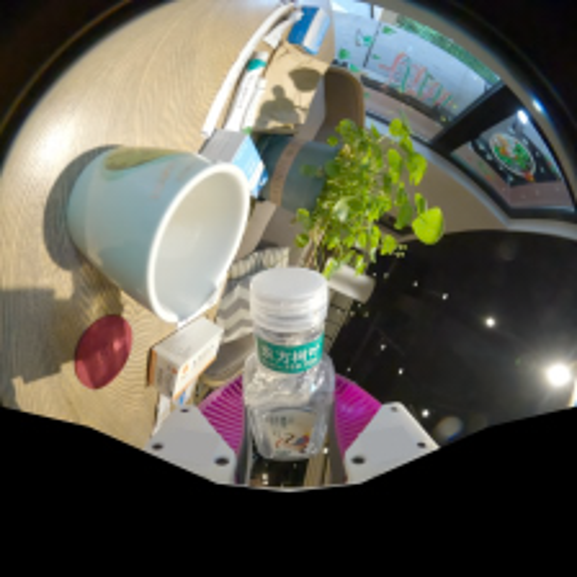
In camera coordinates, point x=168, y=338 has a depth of 1.0 feet.
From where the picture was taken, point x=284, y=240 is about 4.4 feet away.
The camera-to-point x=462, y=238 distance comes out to 8.5 feet.
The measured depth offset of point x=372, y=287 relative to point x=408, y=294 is 4.1 feet.
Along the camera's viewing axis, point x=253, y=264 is 3.9 feet out.
